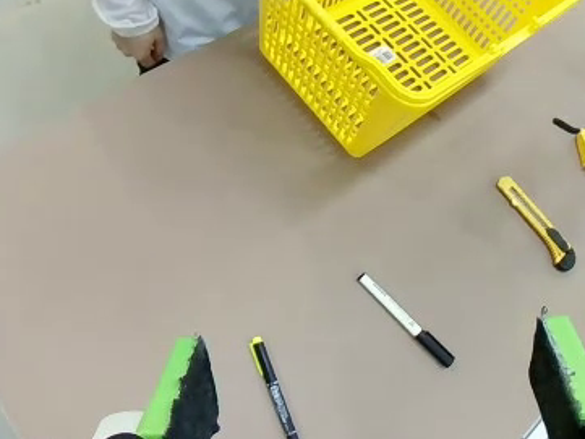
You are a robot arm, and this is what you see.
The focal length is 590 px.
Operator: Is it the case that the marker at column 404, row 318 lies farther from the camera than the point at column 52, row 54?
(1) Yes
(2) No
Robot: 2
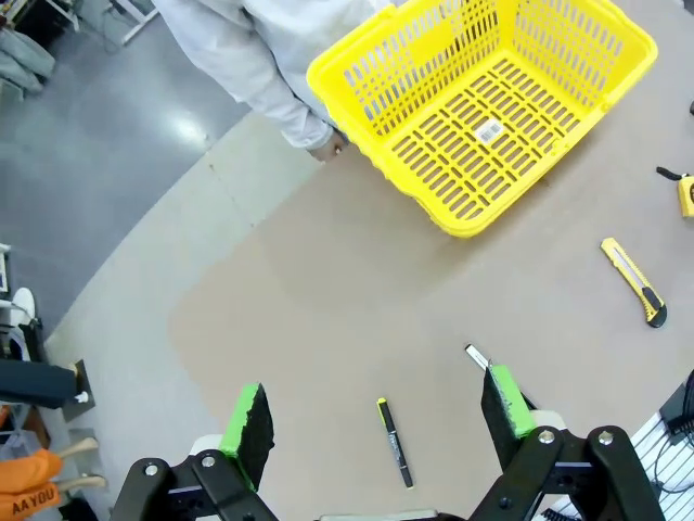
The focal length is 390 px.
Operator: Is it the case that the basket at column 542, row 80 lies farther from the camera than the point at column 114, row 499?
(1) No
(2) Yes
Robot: 1
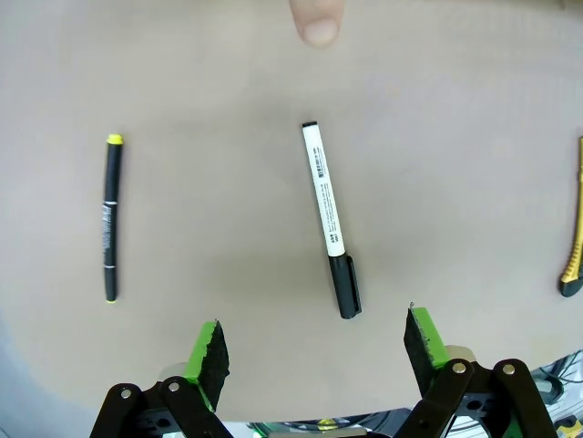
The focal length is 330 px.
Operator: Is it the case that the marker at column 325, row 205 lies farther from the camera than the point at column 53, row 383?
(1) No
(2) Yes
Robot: 1
